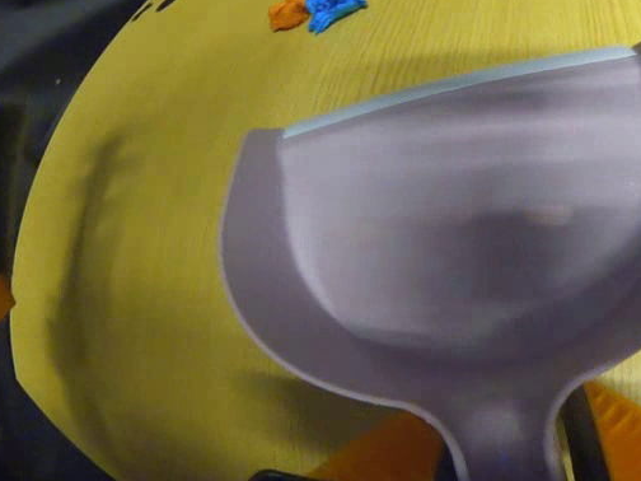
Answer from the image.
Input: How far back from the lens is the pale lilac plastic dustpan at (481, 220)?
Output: 15.2 centimetres
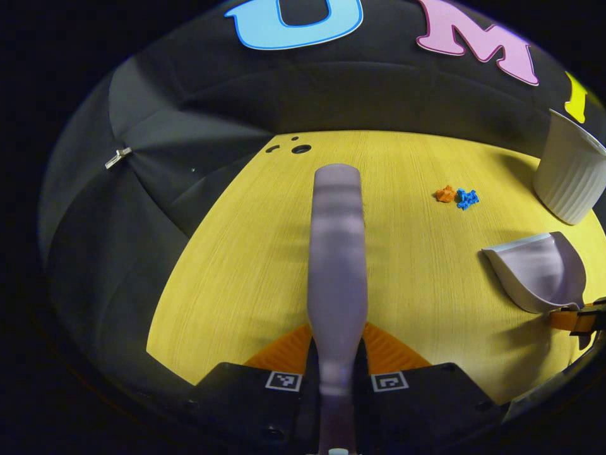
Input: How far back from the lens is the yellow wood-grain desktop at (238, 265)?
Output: 29.4 centimetres
